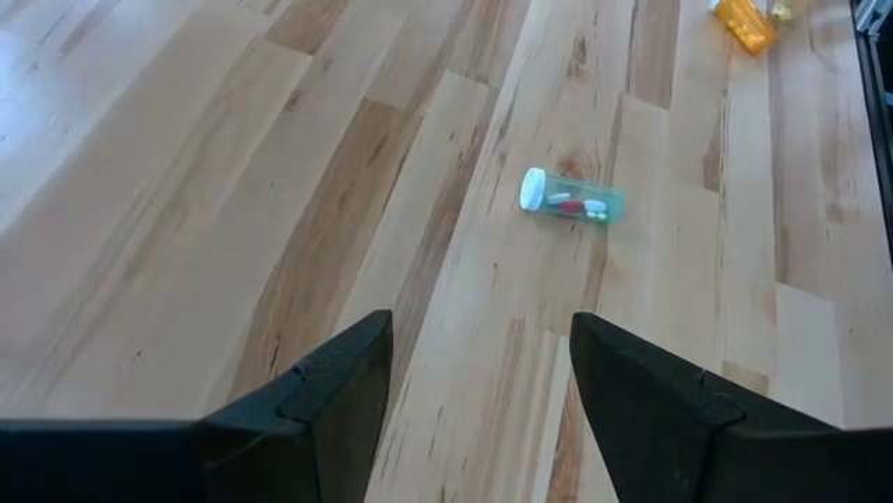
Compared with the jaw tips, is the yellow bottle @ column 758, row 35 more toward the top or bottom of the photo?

The yellow bottle @ column 758, row 35 is closer to the top edge than the jaw tips.

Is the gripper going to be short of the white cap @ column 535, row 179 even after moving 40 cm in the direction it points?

No

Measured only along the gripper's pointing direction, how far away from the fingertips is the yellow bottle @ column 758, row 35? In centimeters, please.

34.2 cm forward.

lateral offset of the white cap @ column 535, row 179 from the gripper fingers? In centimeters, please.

Maybe 4.2 cm right.

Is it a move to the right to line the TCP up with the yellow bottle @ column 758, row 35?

Yes

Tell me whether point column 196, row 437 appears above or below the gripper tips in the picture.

In the picture, point column 196, row 437 is below the gripper tips.

